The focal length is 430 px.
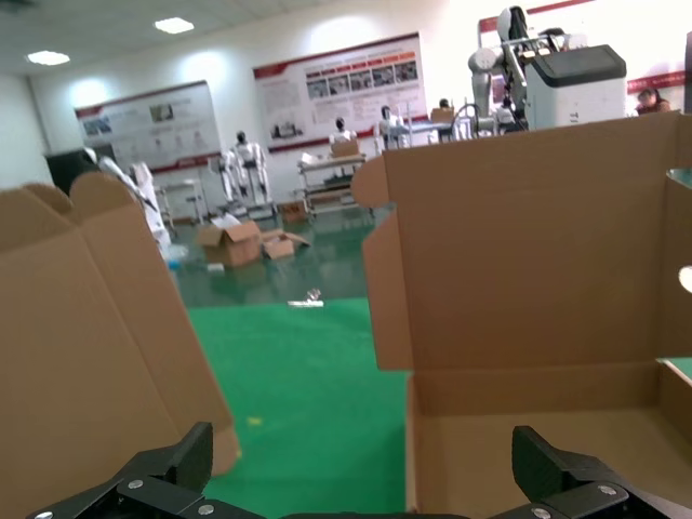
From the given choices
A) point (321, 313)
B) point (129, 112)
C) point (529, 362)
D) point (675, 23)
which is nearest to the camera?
point (529, 362)

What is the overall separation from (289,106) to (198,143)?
946 mm

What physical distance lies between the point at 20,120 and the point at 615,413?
550.4 cm

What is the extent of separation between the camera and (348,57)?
3537 mm

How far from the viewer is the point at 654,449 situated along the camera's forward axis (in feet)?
1.004

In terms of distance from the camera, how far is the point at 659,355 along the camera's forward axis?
1.060ft

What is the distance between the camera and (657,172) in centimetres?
28.2

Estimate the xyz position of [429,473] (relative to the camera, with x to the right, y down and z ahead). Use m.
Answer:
(0.061, 0.159, 0.318)

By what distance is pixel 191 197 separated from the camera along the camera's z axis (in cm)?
372.8

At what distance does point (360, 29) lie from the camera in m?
3.497

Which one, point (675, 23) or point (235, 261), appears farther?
point (675, 23)

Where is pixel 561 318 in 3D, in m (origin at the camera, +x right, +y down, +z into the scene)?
(0.166, 0.044, 0.327)

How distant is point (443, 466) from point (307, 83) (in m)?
3.744

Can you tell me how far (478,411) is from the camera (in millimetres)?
364

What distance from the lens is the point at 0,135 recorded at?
411.2 centimetres

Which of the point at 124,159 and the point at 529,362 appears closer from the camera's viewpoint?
the point at 529,362

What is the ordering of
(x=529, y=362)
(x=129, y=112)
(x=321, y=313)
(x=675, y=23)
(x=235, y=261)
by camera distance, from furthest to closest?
(x=129, y=112)
(x=675, y=23)
(x=235, y=261)
(x=321, y=313)
(x=529, y=362)

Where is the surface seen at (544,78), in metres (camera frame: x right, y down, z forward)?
(0.514, -0.481, 1.101)

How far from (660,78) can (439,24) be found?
177.4 centimetres

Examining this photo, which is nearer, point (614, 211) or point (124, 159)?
point (614, 211)

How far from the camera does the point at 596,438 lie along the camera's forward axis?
1.057 feet

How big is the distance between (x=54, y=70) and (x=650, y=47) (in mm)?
5352

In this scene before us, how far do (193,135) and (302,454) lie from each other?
13.310ft
